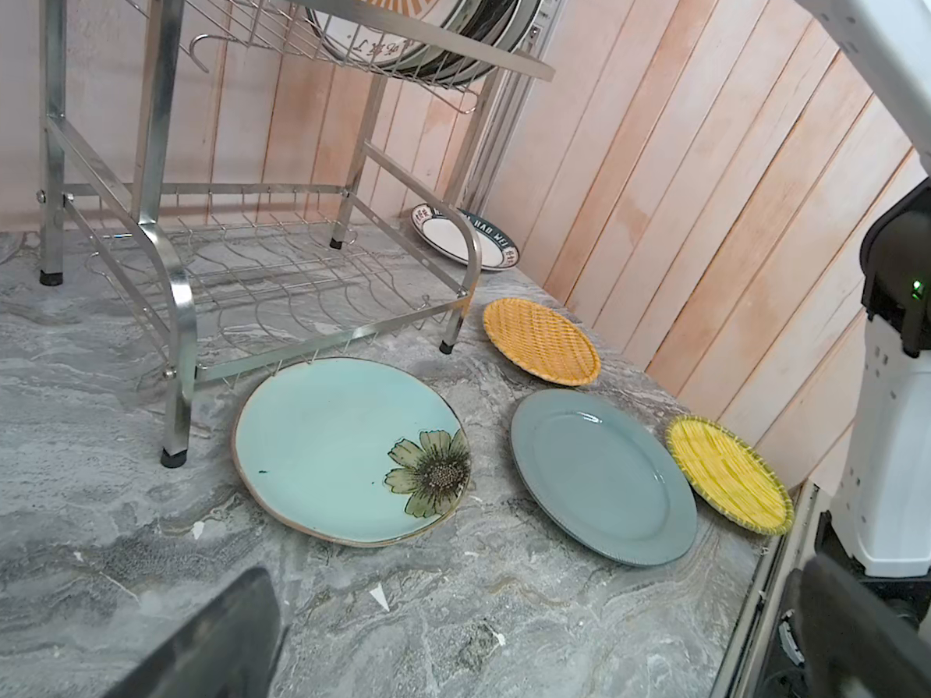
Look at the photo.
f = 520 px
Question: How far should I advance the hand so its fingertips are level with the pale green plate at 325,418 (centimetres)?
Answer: 30.4 centimetres

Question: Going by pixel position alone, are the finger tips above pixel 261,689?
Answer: Yes

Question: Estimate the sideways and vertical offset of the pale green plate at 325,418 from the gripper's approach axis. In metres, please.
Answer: Left by 0.188 metres; down by 0.219 metres

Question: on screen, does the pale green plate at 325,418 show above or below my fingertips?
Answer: Above

